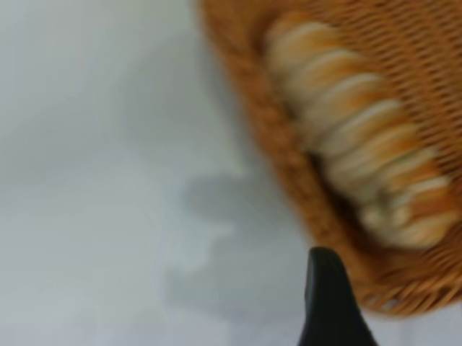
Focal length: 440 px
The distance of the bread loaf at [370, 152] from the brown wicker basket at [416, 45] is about 4.5 in.
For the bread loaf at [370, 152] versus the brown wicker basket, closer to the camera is the bread loaf.
